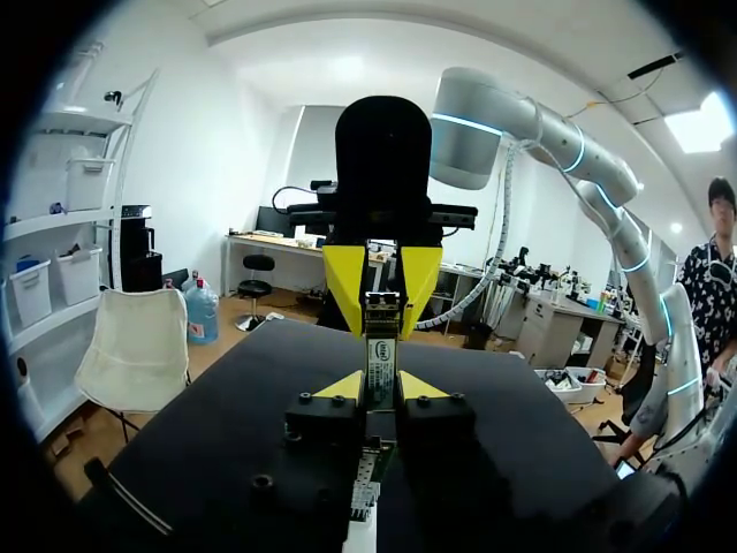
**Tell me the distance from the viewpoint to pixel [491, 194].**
about 2.7 meters

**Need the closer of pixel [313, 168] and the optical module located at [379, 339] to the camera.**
the optical module located at [379, 339]

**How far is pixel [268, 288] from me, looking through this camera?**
about 1.9 meters

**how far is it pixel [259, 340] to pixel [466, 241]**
about 2.7 meters

